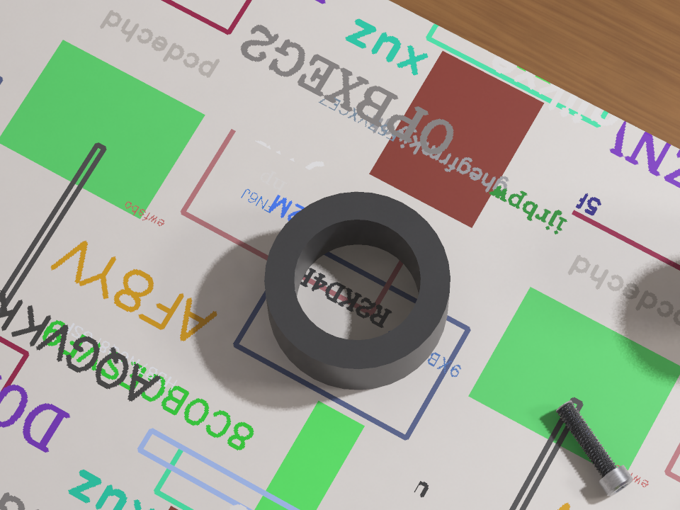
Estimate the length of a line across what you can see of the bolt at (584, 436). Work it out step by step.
True span ≈ 6.3 cm
Edges: (562, 404), (621, 489)
Span in pixels = √((621 - 562)² + (489 - 404)²) = 103 px
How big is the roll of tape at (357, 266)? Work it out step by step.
True span ≈ 12.0 cm
Edges: (357, 192), (357, 389)
Span in pixels = 389 - 192 = 197 px
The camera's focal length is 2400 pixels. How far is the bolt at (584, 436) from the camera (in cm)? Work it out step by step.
Distance = focal length × true span / span in pixels = 2400 × 6.3 / 103 = 146.8 cm
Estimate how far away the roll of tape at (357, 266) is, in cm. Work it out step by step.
Distance = focal length × true span / span in pixels = 2400 × 12.0 / 197 = 146.2 cm
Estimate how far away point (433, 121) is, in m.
1.525
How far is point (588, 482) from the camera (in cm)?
145.1
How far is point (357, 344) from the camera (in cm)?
143.0
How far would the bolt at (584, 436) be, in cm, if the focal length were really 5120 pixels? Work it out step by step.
Distance = focal length × true span / span in pixels = 5120 × 6.3 / 103 = 313.2 cm
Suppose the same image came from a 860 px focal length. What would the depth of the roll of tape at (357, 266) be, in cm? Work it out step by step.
Distance = focal length × true span / span in pixels = 860 × 12.0 / 197 = 52.4 cm
